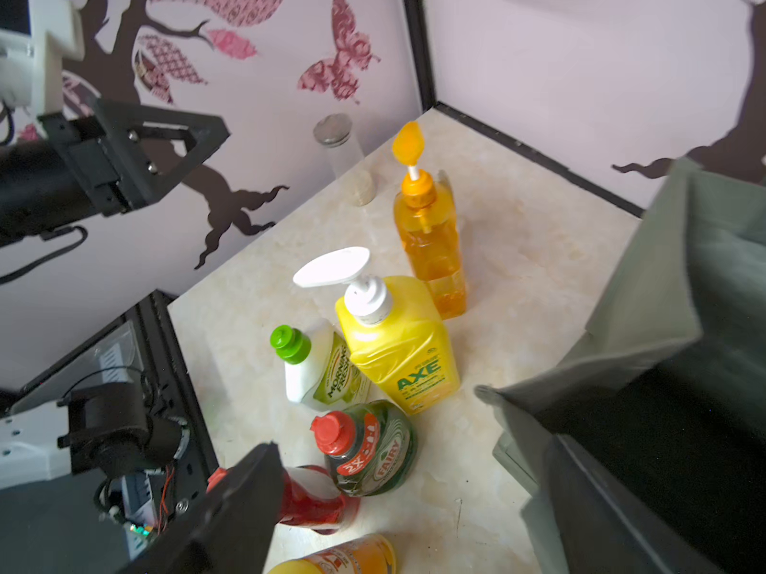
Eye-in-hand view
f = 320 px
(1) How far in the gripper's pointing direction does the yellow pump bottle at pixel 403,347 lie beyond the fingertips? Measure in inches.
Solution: 6.1 inches
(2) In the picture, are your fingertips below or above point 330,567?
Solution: above
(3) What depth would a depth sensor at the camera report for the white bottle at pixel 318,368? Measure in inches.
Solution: 13.3 inches
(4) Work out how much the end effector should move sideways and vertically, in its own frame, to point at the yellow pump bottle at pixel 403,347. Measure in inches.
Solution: 0.4 inches to the left / 3.3 inches down
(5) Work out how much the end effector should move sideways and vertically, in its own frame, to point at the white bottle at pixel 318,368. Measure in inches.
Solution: 4.0 inches to the left / 5.6 inches down
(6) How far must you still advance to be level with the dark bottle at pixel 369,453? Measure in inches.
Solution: 4.8 inches
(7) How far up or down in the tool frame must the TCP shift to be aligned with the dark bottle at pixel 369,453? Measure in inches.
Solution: 6.4 inches down
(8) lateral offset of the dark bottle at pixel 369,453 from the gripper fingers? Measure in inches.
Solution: 1.6 inches to the left
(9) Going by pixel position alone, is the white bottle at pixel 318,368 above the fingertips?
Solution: yes
